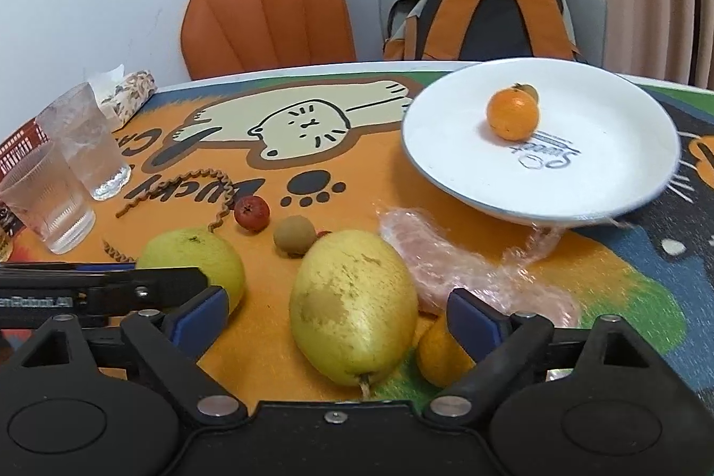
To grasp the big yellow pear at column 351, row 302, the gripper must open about 2.2 inches.
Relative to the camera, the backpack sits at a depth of 23.7 inches.
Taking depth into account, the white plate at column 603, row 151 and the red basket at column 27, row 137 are 31.4 inches apart.
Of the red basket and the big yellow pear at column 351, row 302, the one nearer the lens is the big yellow pear.
